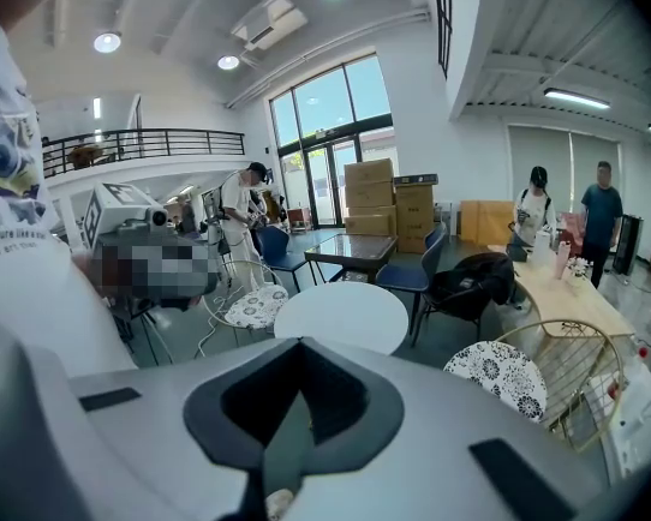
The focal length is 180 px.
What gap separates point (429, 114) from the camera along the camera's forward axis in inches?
121.42

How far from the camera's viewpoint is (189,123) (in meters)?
3.697

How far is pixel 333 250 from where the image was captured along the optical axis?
1414 millimetres

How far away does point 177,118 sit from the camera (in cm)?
335.4

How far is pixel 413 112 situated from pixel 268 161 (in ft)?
14.437

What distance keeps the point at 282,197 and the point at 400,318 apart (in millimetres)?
5651

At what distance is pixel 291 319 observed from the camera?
672 millimetres

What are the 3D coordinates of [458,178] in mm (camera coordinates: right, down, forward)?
(2886, -1721, 3292)

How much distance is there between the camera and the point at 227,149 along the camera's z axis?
4977mm

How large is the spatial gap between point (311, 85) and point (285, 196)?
3.608m

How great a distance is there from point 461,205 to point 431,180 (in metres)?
1.469

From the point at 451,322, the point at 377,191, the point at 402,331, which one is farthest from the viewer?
the point at 377,191

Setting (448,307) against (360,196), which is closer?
(448,307)

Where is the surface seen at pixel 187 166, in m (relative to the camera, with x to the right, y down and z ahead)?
(-3.886, -2.723, 3.954)

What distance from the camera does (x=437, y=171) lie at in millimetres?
3449

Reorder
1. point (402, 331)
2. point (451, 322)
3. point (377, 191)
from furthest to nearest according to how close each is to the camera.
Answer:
point (377, 191) > point (451, 322) > point (402, 331)

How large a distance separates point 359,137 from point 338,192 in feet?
5.255

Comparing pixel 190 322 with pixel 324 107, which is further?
pixel 324 107

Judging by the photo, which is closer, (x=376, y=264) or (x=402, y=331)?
(x=402, y=331)

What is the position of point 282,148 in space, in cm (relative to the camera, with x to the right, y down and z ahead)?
(-132.5, -367.1, 520.3)

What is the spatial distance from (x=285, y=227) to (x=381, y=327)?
523.2cm

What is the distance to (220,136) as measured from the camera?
4640mm

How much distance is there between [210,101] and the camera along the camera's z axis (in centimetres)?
403.0
